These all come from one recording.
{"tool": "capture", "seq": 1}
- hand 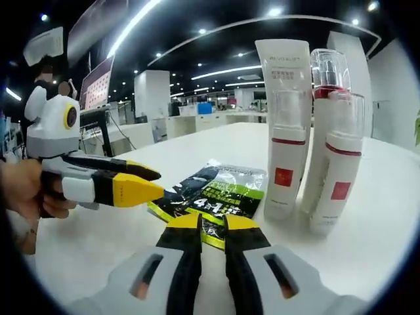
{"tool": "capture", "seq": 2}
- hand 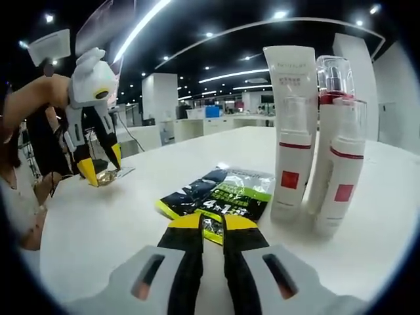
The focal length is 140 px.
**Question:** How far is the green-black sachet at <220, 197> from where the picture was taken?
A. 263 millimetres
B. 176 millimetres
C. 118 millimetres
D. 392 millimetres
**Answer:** B

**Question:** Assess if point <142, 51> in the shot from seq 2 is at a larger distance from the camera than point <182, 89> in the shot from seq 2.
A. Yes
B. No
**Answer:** B

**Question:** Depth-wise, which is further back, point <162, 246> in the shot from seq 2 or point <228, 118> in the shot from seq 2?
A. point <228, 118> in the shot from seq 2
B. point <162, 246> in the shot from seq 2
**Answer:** A

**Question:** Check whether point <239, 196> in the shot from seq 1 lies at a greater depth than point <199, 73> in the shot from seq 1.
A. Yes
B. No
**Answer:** B

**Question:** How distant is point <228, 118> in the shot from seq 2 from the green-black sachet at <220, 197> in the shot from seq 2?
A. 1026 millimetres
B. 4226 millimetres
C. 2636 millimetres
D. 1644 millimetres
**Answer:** C

